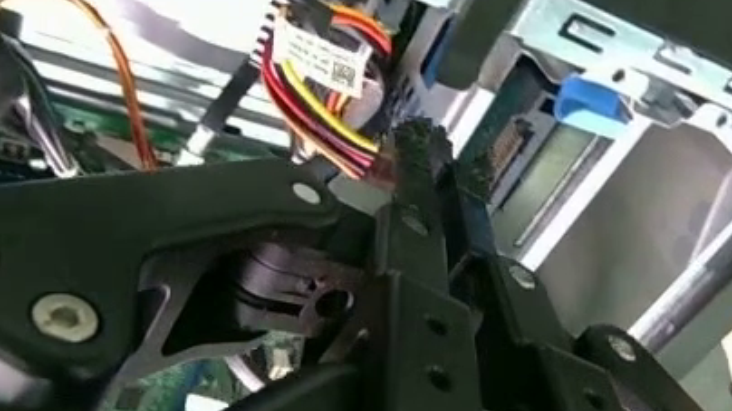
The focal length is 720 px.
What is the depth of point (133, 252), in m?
0.083
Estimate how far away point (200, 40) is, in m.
0.301
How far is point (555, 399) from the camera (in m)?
0.091
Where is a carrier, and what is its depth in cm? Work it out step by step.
Location: (591, 96)
Opposite edges: (559, 94), (627, 122)
Size in the image = sqrt((627 - 559)^2 + (122 - 94)^2) = 74 px
Physical size ≈ 1.8 cm
Depth = focal length * physical size / size in the image = 720 * 1.8 / 74 = 17.5 cm
